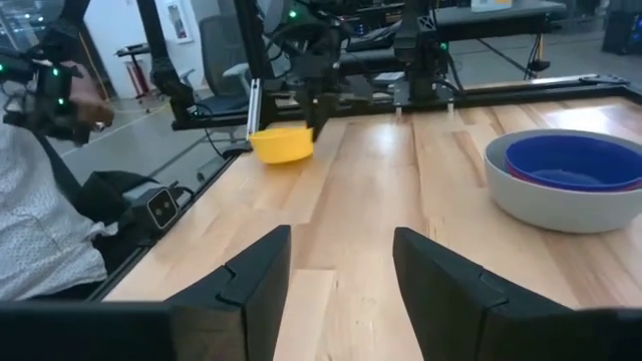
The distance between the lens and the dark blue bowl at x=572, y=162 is 37.9 cm.
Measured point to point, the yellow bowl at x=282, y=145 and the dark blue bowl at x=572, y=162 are 40.8 cm apart.
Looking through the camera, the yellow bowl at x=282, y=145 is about 56.2 cm away.
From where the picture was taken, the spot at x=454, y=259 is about 7.9 cm away.
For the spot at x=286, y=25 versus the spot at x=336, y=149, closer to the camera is the spot at x=286, y=25.
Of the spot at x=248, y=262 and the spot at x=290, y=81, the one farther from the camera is the spot at x=290, y=81.
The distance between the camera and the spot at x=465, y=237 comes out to 34.9 cm.
